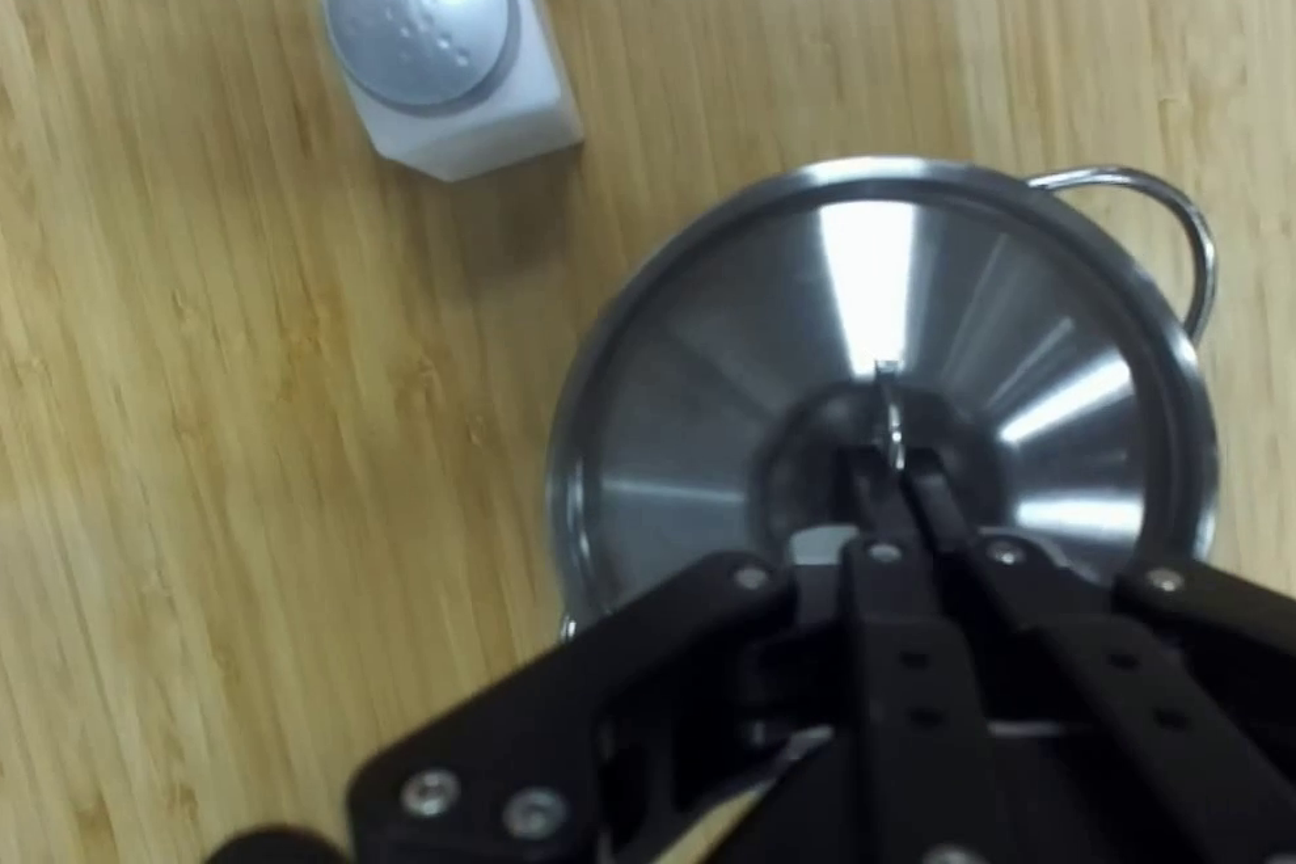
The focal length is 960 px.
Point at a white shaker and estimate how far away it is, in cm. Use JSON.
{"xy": [440, 39], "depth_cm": 15.9}
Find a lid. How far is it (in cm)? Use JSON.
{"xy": [900, 282], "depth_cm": 17.5}
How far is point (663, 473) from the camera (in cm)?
18.1
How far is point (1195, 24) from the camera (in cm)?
21.8
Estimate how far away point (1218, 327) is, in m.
0.229
